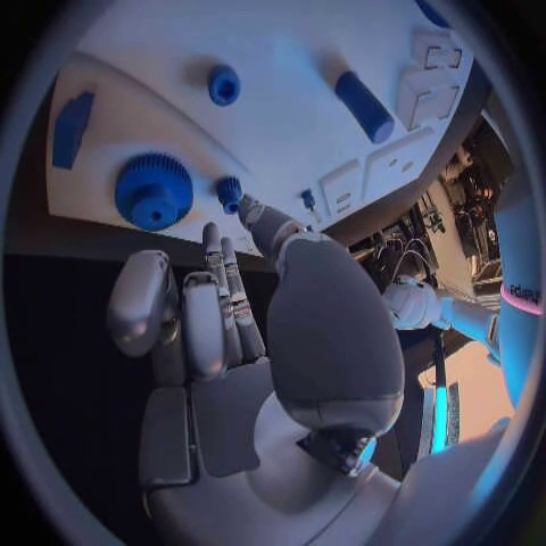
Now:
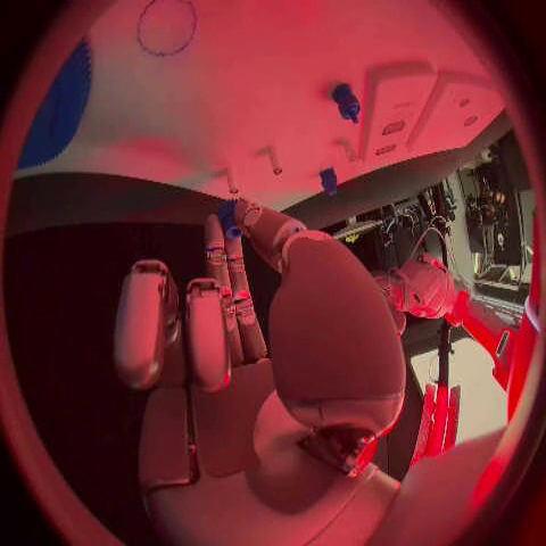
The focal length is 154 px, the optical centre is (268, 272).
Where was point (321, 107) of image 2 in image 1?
[293, 203]
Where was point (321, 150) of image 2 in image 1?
[298, 220]
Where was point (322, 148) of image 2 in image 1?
[299, 219]
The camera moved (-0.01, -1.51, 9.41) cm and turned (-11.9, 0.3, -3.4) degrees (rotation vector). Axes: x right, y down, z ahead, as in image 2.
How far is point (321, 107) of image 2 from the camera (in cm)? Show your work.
In image 1: (293, 203)
Lens distortion: too large to triangulate
Estimated depth ≈ 8.1 cm
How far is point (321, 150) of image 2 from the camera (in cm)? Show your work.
In image 1: (298, 220)
Lens distortion: too large to triangulate
Estimated depth ≈ 13.3 cm
